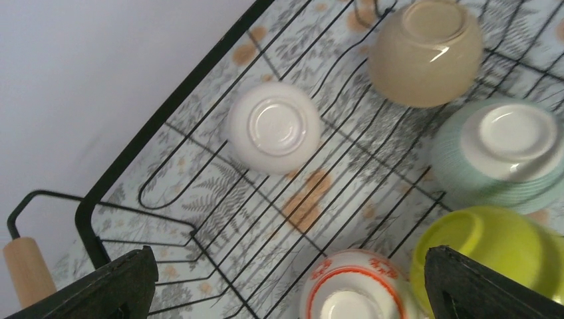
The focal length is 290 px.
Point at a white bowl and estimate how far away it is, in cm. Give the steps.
Pixel: (273, 117)
Edges: (233, 150), (315, 107)
Size in pixels = sqrt((315 - 233)**2 + (150 - 107)**2) = 93 px
Real size ~ 9.8 cm
Depth = focal length * real size / size in pixels = 290 * 9.8 / 93 = 30.6 cm
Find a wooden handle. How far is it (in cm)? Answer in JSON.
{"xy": [34, 285], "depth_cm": 19.1}
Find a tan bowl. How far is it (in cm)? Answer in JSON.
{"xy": [425, 50], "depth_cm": 26.2}
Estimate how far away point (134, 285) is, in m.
0.083
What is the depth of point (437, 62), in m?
0.264
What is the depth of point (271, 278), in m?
0.334
